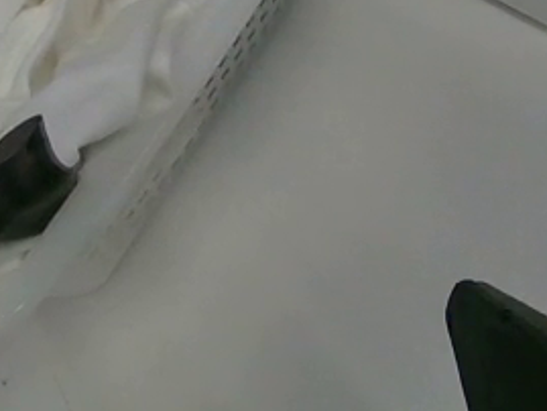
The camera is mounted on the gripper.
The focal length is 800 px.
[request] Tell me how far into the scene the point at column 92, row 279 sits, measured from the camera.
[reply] approximately 33.5 centimetres
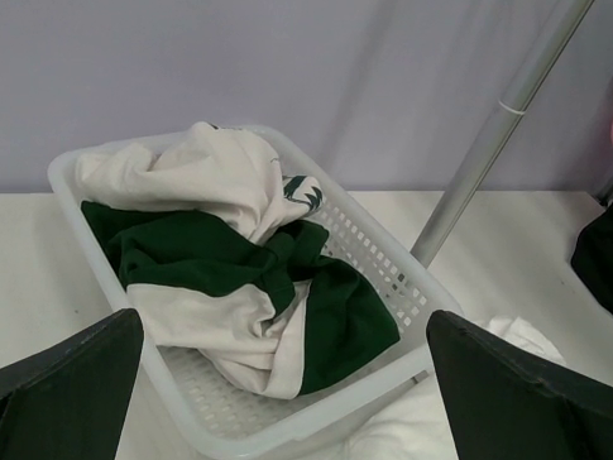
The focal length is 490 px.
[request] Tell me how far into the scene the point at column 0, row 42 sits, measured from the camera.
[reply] approximately 46.4 centimetres
